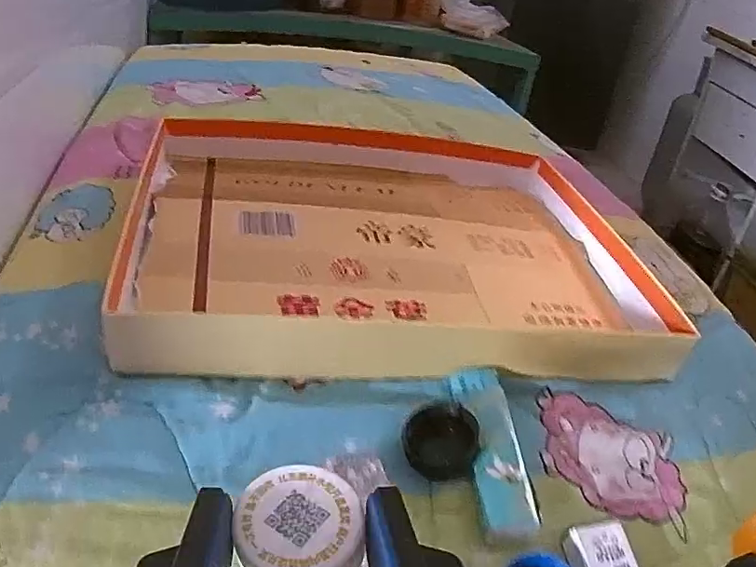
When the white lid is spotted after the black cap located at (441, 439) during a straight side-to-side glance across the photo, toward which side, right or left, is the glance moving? left
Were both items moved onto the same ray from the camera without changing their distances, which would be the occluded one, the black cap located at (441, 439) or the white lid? the black cap
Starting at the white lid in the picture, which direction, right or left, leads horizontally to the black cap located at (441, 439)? right
